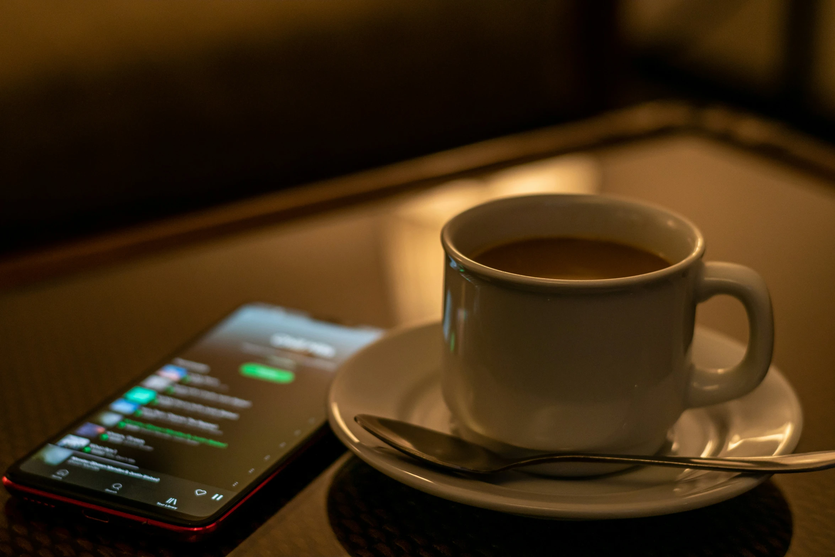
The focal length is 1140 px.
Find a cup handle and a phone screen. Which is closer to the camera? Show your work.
Cup handle: at (757, 335), depth ≈ 35.3 cm
Phone screen: at (207, 417), depth ≈ 39.0 cm
Depths: 35.3 < 39.0
Closer to the camera: cup handle
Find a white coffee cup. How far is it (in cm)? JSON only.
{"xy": [586, 332], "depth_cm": 33.3}
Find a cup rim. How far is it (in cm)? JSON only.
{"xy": [571, 283], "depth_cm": 32.7}
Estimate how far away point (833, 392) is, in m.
0.41
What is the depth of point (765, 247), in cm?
53.0
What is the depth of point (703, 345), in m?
0.41
